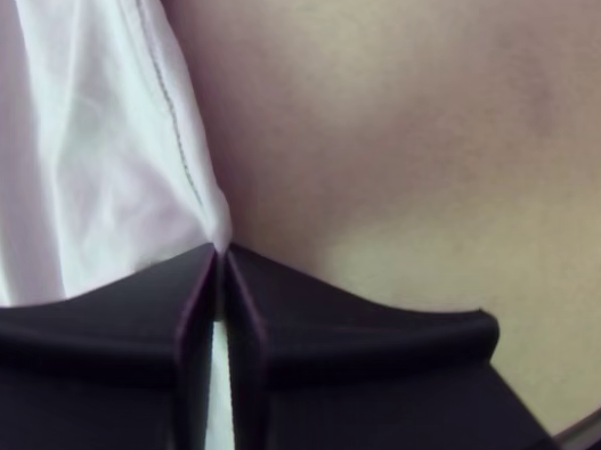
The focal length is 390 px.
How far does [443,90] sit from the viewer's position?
0.10 meters

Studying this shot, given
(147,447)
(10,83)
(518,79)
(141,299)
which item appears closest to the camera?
(147,447)

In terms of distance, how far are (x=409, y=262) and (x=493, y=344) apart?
2.69 inches

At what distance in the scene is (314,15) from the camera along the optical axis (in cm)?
10.7

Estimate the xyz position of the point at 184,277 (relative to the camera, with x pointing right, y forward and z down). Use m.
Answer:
(-0.023, 0.076, 0.011)

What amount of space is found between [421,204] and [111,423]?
9.7 cm

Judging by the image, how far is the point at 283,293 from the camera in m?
0.07

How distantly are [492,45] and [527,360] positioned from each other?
0.324ft

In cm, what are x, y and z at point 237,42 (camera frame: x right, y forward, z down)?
(-1.9, 11.5, -5.8)

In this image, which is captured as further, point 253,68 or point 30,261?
point 30,261

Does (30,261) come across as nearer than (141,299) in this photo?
No

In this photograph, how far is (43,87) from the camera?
12.4 cm

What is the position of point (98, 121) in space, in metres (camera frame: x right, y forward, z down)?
(-0.067, 0.116, -0.034)

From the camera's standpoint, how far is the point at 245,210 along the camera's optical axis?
0.411 ft

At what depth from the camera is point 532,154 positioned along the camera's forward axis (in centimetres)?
9.9

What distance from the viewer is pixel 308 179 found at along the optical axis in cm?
11.8

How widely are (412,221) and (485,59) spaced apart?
0.05 metres

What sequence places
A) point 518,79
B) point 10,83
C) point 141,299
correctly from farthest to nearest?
point 10,83
point 518,79
point 141,299

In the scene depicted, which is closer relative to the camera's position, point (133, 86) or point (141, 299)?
point (141, 299)

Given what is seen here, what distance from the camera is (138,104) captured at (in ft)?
0.36

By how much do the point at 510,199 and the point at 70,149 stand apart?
146mm

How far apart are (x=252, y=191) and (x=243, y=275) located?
4.8 centimetres

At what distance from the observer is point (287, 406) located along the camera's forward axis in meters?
0.04
